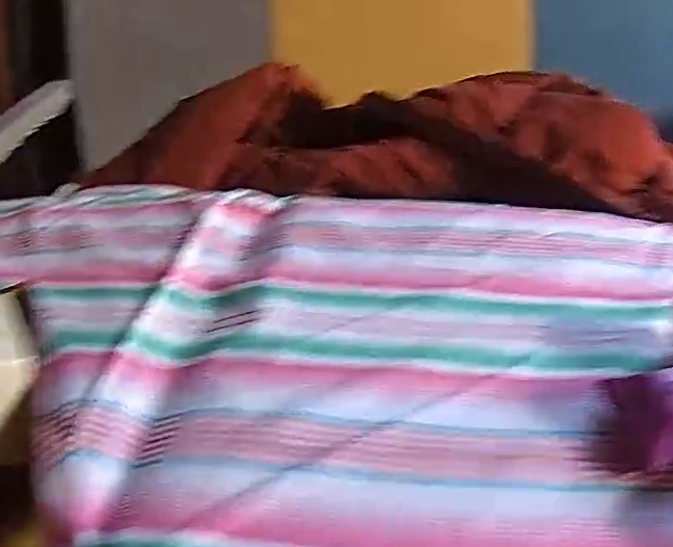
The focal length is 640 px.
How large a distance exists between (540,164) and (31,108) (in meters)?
0.807

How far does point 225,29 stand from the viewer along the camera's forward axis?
3.126 ft

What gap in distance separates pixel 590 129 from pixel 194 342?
0.397 metres

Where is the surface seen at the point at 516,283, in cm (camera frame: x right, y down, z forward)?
(10.9, 0.4, 38.0)

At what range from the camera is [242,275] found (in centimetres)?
40.8

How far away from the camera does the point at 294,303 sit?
1.220 feet

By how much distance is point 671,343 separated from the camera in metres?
0.329

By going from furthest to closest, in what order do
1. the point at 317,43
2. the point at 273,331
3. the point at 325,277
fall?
the point at 317,43
the point at 325,277
the point at 273,331

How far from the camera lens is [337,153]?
56.3cm

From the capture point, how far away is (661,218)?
471 mm

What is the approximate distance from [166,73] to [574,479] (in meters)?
0.935

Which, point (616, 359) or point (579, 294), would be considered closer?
point (616, 359)

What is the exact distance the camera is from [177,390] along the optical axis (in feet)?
1.071

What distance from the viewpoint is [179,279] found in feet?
1.329

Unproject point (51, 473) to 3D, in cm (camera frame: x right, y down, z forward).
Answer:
(-10.9, 7.2, 21.7)

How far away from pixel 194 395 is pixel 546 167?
347 mm

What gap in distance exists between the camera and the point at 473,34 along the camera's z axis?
885 mm

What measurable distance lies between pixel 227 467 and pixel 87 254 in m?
0.244

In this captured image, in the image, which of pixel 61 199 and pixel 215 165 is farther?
pixel 215 165

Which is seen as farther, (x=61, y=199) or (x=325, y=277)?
(x=61, y=199)

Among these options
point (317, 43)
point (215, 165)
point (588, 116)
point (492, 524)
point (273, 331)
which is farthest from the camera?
point (317, 43)

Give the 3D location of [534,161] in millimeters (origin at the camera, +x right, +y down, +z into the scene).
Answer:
(164, -98, 515)

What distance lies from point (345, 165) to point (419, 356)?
267 mm
